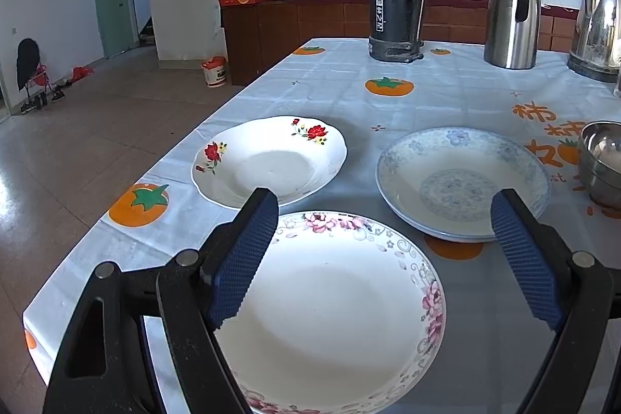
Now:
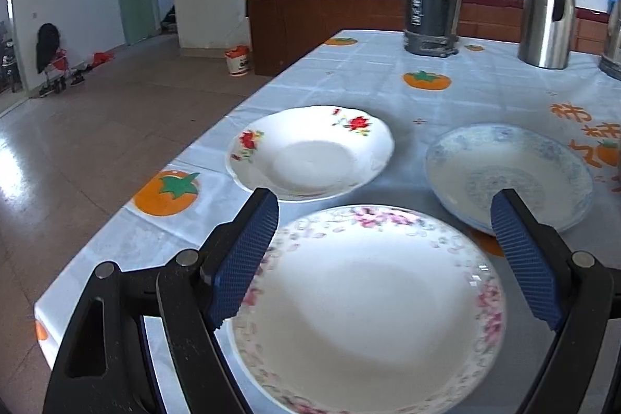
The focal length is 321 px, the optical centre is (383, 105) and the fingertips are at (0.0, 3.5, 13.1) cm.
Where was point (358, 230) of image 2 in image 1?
[309, 235]
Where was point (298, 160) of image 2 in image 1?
[260, 170]
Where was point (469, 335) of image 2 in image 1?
[414, 335]
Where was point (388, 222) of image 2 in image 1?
[337, 227]
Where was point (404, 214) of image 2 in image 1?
[351, 220]
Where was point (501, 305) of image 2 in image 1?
[441, 307]
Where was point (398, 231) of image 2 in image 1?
[347, 236]
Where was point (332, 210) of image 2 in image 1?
[285, 217]
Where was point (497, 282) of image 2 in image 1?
[439, 284]
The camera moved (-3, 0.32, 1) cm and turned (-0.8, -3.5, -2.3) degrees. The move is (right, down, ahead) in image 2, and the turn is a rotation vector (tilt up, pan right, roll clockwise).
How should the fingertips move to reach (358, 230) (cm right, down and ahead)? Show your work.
In image 1: (309, 235)
Lens distortion: too large to triangulate
Depth by eye ≈ 24.2 cm
Right of the camera ≈ -2.0 cm
Down from the camera ≈ 9.9 cm
Offset = (right, down, depth) − fingertips = (-2.0, 9.9, 24.2) − (0.0, 3.5, 13.1) = (-2.0, 6.4, 11.1) cm
Is that point where the fingertips would close? no
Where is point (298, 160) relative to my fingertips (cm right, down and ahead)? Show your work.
In image 1: (260, 170)
Lens distortion: too large to triangulate
Depth by eye ≈ 34.7 cm
Right of the camera ≈ -9.5 cm
Down from the camera ≈ 6.1 cm
Offset = (right, down, depth) − fingertips = (-9.5, 6.1, 34.7) − (0.0, 3.5, 13.1) = (-9.5, 2.6, 21.6) cm
Is that point where the fingertips would close? no
